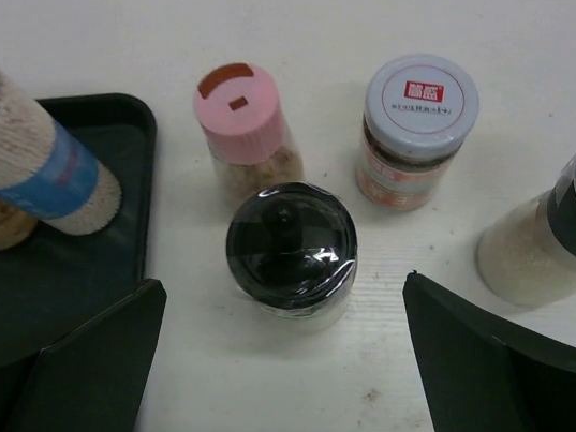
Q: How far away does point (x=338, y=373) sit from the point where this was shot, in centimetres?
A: 27.3 centimetres
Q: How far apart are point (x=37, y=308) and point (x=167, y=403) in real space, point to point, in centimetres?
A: 12.3 centimetres
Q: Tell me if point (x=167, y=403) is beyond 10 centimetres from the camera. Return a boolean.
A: true
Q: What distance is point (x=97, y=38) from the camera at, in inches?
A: 15.6 inches
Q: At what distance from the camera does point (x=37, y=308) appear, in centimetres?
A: 30.9 centimetres
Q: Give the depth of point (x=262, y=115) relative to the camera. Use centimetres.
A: 22.3 centimetres
